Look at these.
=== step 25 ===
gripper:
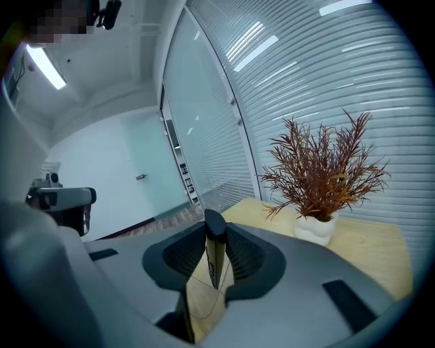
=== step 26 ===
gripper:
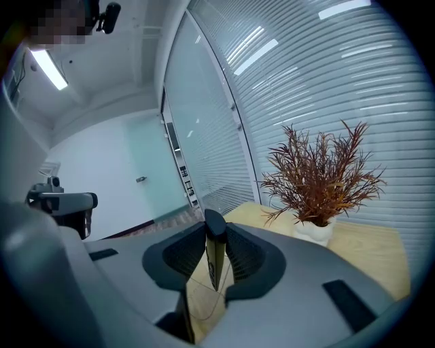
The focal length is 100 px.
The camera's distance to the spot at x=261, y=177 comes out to 1.4 ft.
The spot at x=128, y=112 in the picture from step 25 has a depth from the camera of 5.5 ft.
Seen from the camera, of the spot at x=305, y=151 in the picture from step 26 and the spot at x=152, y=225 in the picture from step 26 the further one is the spot at x=152, y=225 in the picture from step 26.
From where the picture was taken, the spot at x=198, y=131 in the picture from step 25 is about 2.6 ft away.
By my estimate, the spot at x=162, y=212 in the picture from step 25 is 6.8 ft from the camera.
